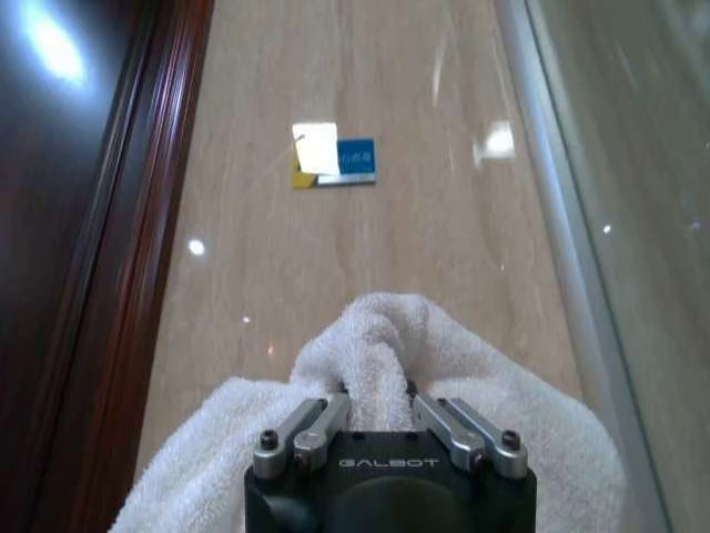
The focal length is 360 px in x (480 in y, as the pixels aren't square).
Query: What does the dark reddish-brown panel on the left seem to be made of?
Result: Polished wood
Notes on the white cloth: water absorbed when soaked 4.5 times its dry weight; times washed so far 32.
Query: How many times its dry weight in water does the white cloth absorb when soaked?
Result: 4.5 times
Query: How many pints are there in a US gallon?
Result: 8 pints
Query: How far from the camera would you say the towel located at <366, 332> is (cm)? Return JSON.
Result: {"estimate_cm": 19.4}
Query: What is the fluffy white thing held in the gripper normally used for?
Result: Drying or wiping things
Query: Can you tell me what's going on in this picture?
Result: A black and silver robot gripper holds a white cloth above a shiny beige surface where a small blue, yellow and white item lies, with a dark wooden panel on the left and a grey metallic strip on the right.
Query: Range to the surface at <411, 416> (cm)? Return JSON.
Result: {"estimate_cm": 17.5}
